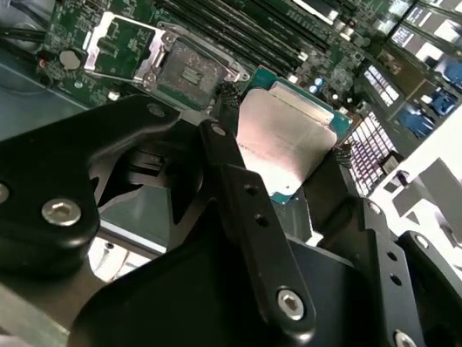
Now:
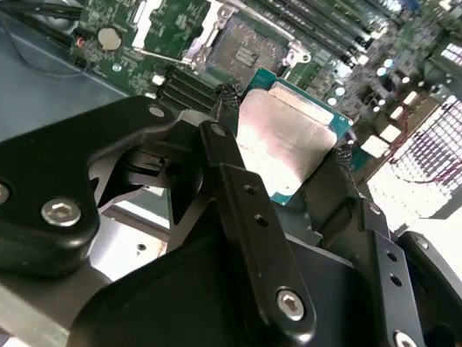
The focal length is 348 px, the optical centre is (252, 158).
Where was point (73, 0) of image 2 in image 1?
[39, 25]
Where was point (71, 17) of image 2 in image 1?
[37, 40]
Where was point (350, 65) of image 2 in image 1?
hidden
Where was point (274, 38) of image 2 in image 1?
[215, 60]
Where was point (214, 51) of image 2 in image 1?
[162, 70]
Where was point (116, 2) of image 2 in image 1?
[74, 28]
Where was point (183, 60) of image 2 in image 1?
[134, 79]
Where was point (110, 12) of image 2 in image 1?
[69, 37]
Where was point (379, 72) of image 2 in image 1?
[311, 90]
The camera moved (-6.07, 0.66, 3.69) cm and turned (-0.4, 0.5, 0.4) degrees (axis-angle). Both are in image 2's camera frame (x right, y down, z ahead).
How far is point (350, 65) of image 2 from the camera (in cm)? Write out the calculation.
In image 1: hidden, so can't triangulate
Estimated depth ≈ 32.1 cm
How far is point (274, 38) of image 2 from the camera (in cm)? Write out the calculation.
In image 1: (215, 60)
Lens distortion: small
Without the rotation = (215, 60) rotated by (0.4, -0.5, -0.4) degrees = (211, 58)
Shift in x = 211 - 274 = -63 px
Pixels from centre = 211 - 252 = -41 px
Depth = (focal length * move right - pixels from centre * move ahead) / shift = (348 * (-6.07) - (-41) * 3.69) / (-63) = (-2112.36 - (-151.29)) / (-63) = -1961.07 / (-63) = 31.1 cm
